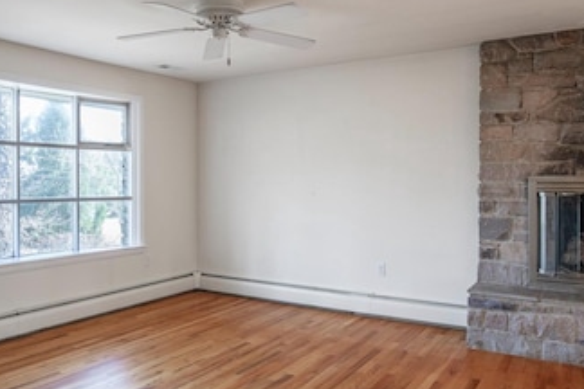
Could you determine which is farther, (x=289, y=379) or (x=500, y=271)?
(x=500, y=271)

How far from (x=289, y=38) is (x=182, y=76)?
2.85 m

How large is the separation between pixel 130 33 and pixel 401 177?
2883mm

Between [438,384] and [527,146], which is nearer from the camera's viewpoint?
[438,384]

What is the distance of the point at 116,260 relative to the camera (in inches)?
210

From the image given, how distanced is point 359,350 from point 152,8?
121 inches

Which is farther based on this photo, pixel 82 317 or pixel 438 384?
pixel 82 317

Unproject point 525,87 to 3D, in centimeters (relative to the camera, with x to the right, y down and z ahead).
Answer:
(192, -91, 466)

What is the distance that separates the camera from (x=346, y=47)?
191 inches

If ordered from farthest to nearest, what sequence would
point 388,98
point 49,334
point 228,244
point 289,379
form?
point 228,244
point 388,98
point 49,334
point 289,379

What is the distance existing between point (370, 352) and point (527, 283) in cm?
148

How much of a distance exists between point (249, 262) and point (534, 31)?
3654 millimetres

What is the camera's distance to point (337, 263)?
18.3ft

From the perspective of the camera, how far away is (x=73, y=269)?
4.83 m

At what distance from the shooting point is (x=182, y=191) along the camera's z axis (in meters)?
6.27

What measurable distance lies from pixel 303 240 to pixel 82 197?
2.44 meters

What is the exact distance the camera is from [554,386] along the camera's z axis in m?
3.76

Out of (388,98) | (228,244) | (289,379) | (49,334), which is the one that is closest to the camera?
(289,379)

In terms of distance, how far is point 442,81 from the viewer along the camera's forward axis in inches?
199

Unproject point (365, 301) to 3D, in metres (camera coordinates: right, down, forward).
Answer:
(0.70, 1.09, 5.41)

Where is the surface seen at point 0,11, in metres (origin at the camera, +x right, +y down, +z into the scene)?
(-2.09, -1.31, 3.43)

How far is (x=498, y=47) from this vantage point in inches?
186

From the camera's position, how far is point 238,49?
187 inches
